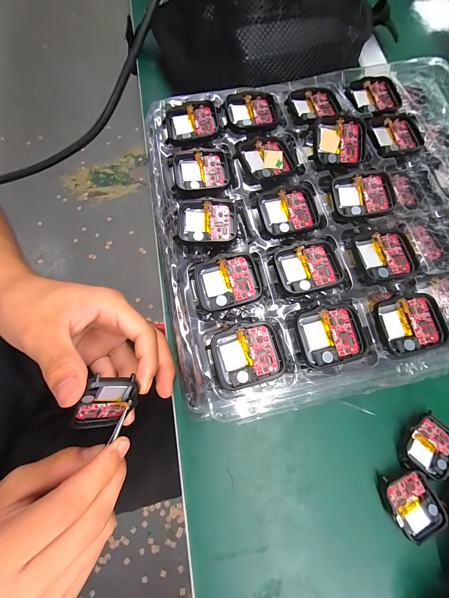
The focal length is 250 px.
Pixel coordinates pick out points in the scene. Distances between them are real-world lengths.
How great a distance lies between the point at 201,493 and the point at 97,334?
0.156 m

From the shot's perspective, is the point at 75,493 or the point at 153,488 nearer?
the point at 75,493

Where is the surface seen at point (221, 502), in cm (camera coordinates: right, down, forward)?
(-0.3, 16.4, 19.9)

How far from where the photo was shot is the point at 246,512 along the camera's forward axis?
0.198 metres

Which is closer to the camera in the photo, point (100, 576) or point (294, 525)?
point (294, 525)

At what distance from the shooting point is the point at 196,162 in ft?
0.656

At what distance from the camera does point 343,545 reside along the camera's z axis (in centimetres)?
19.3

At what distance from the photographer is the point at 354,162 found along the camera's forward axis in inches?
7.98

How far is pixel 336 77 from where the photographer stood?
23.1 cm

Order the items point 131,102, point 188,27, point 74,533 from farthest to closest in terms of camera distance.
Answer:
point 131,102 > point 188,27 > point 74,533

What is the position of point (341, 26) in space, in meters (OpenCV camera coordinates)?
(0.139, -0.323, 0.294)

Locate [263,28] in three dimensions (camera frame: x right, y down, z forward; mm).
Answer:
(40, -276, 253)

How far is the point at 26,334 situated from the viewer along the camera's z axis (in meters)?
0.161

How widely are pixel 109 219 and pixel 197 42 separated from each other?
0.905 metres

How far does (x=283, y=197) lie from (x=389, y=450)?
231 millimetres

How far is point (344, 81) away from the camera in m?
0.230

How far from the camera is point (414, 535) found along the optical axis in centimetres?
18.8

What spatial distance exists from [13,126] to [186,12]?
1.623m

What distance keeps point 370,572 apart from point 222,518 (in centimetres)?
11.7

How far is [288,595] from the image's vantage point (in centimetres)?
18.3

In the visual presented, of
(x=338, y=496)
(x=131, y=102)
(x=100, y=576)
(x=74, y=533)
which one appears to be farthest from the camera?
(x=131, y=102)

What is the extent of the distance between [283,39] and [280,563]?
1.579 ft

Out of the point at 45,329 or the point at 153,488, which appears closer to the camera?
the point at 45,329
